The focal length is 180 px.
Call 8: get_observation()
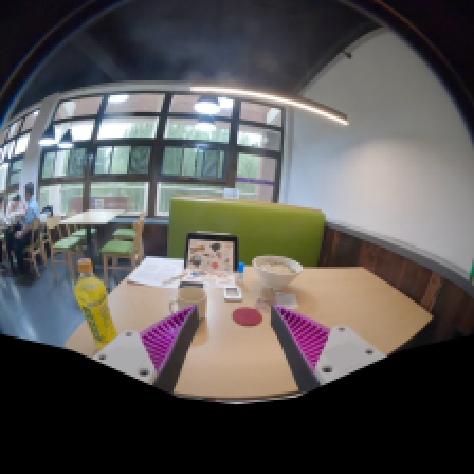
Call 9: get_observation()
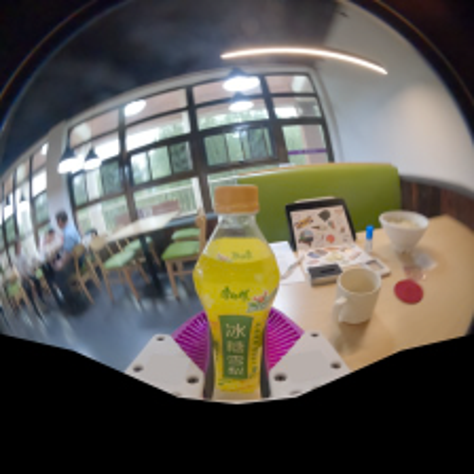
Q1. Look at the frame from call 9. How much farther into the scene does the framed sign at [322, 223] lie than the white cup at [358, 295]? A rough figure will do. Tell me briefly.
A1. 0.4 m, approximately.

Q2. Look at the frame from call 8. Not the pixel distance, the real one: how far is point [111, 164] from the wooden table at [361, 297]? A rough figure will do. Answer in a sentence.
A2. That's roughly 3.8 m.

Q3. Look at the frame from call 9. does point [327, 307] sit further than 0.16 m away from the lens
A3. Yes.

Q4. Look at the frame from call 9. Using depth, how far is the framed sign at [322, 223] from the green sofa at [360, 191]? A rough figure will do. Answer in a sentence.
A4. I'd say 0.8 m.

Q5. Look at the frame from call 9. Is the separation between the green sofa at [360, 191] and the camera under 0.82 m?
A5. No.

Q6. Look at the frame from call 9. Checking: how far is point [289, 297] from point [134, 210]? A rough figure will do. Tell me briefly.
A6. Best guess: 3.3 m.

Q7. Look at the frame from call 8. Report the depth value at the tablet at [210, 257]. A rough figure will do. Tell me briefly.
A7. Somewhere near 0.9 m.

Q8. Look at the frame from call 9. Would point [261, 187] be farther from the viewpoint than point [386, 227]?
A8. Yes.

